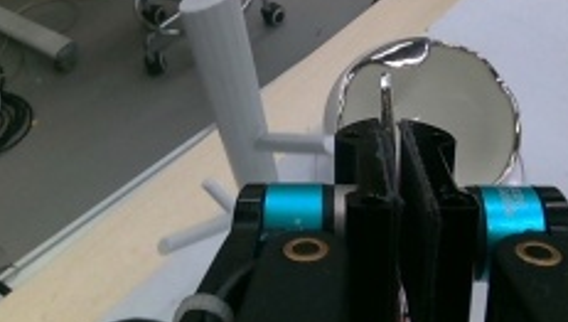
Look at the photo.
Prompt: Calculate the distance from the surface at (175, 84) to the surface at (249, 242). Give it in m.
Response: 1.42 m

Prompt: What's the distance to the surface at (84, 40) from the camera position, in m?
Response: 1.60 m

Prompt: the depth at the surface at (188, 129), in m?
Response: 1.36 m

